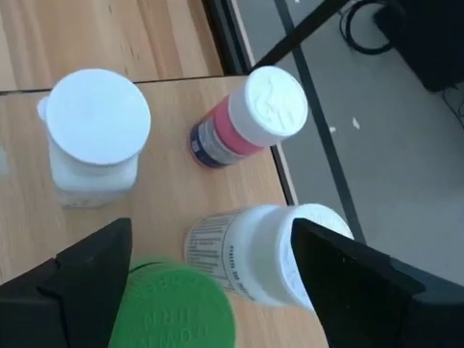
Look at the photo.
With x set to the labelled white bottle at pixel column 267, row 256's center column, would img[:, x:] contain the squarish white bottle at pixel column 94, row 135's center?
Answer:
no
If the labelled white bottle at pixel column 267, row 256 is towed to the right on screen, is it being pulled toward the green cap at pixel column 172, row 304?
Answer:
no
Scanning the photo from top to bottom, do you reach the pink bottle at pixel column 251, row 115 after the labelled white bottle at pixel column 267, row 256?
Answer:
no
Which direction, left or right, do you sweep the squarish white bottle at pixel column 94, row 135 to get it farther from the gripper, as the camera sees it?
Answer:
left
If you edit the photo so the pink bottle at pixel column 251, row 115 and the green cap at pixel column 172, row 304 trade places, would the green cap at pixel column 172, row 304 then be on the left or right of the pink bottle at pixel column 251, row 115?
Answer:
right
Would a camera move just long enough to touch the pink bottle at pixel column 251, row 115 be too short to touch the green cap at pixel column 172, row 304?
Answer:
no
